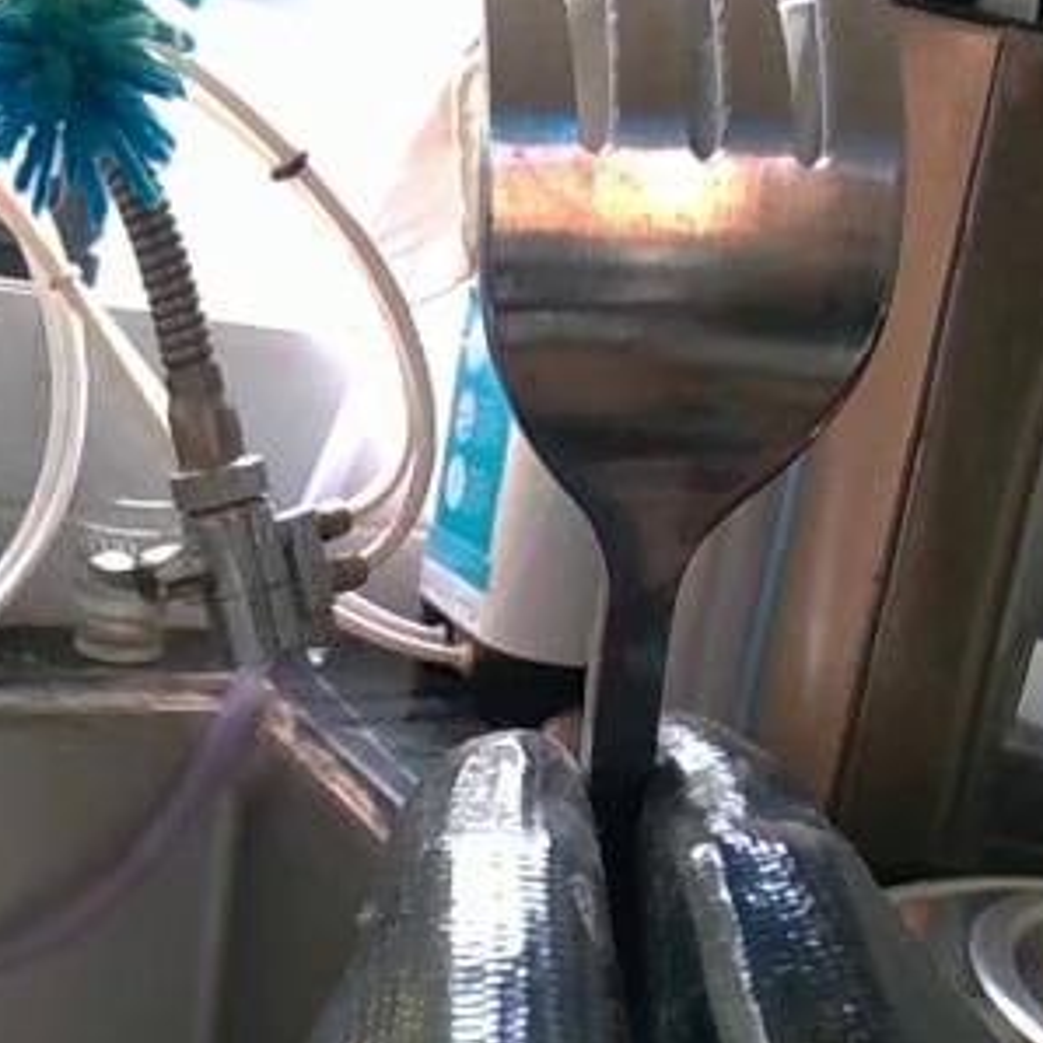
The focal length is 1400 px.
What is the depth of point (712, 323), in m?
0.096
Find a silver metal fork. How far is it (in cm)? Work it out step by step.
Location: (684, 274)
Edge pixels: (495, 353), (866, 351)
Apparent size = √((866 − 495)² + (353 − 351)²) = 371 px
True size ≈ 2.6 cm
Distance = focal length × true size / apparent size = 1400 × 2.6 / 371 = 9.8 cm
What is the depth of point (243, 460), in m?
0.360
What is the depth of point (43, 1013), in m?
0.513
